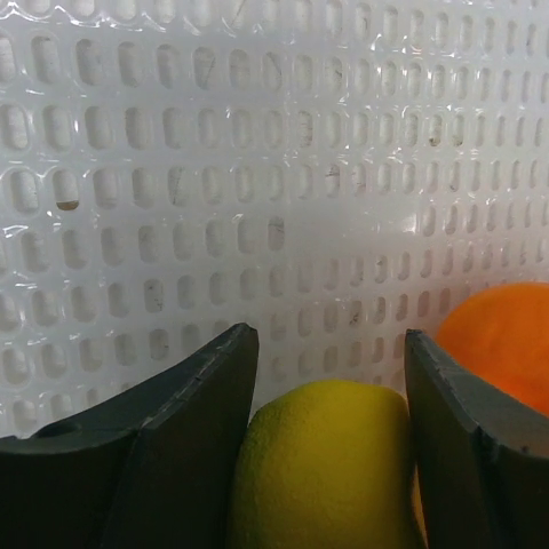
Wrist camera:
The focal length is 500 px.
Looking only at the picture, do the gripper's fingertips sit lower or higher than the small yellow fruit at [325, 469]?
higher
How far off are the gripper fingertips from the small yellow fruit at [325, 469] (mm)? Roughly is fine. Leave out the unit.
50
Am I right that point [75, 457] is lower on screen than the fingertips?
yes
